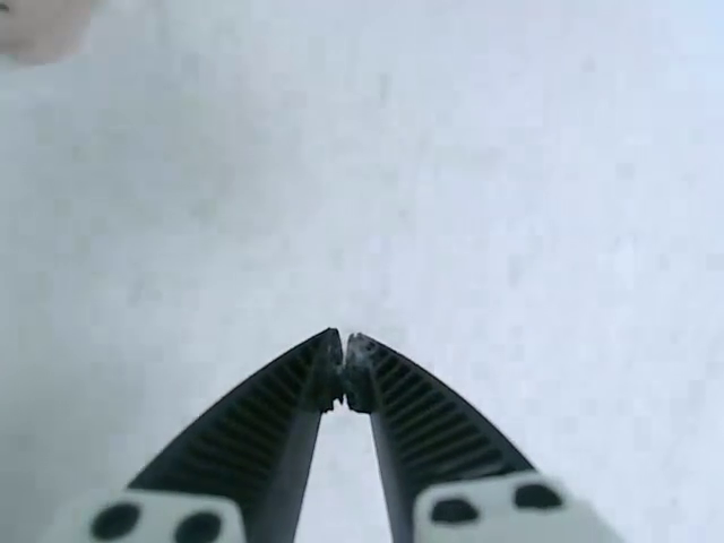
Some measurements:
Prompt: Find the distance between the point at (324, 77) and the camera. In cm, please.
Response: It's 22.9 centimeters away.

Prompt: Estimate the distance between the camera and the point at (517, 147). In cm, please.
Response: 23.5 centimeters or so.

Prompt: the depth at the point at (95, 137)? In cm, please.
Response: Depth: 21.8 centimeters.

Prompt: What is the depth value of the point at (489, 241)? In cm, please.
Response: Its depth is about 23.1 centimeters.

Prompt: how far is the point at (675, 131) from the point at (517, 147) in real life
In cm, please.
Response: Approximately 7.7 centimeters.

